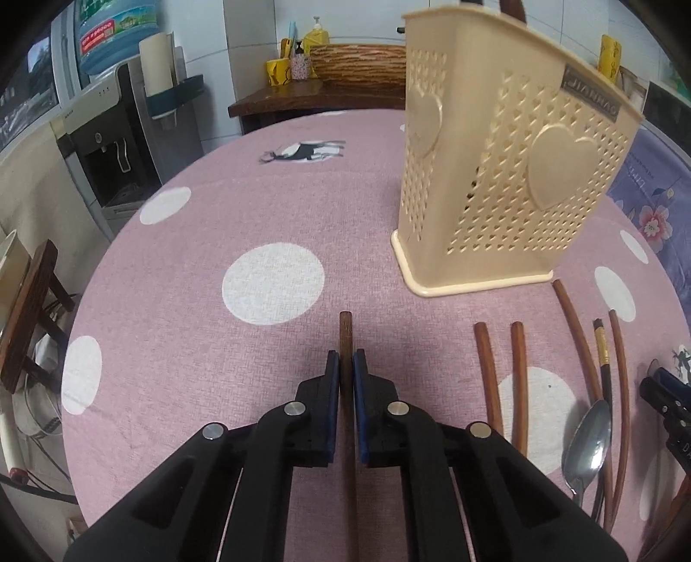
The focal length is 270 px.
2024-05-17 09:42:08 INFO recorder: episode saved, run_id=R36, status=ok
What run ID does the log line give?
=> The run ID is R36.
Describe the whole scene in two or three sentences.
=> A black two-fingered gripper holds a thin brown stick above a table covered with a pink cloth with white spots. A beige perforated holder stands on the table, with more brown sticks and a metal spoon lying to the right. Behind the table are a water dispenser, a white tiled wall and a small wooden shelf with various items on it.
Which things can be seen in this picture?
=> Gripper, brown sticks, spoon, beige holder, spotted tablecloth, water dispenser, wooden stool, woven basket
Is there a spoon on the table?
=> Yes, a metal spoon is lying on the table.
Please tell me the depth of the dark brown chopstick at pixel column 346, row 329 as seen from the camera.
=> 146 millimeters.
